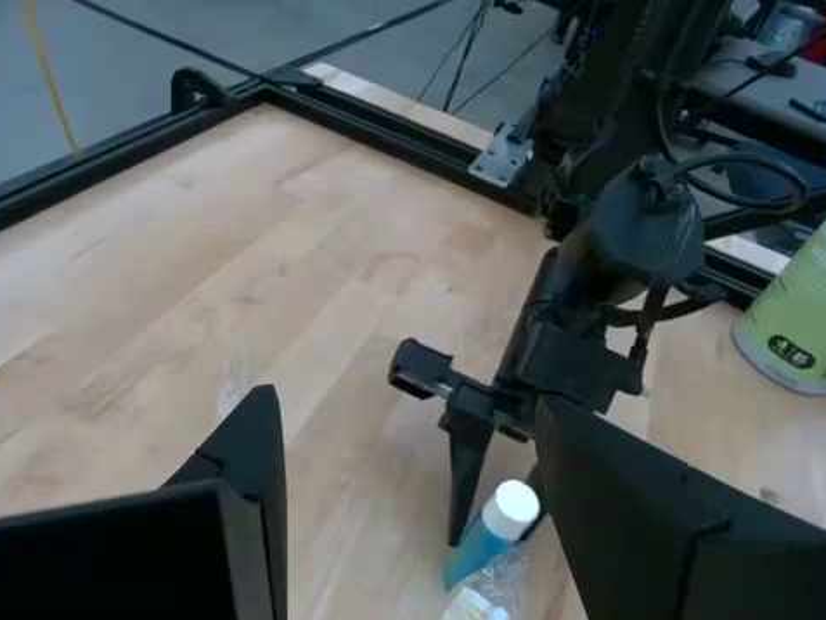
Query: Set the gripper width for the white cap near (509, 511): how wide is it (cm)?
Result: The white cap near (509, 511): about 2.3cm.
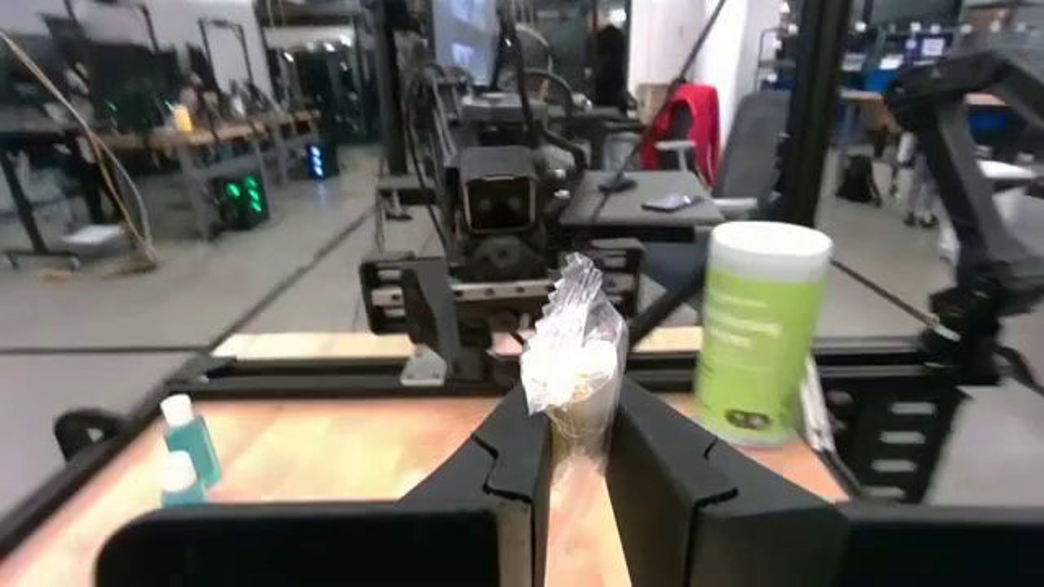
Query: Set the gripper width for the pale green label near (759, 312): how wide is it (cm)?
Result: The pale green label near (759, 312): about 9.4cm.
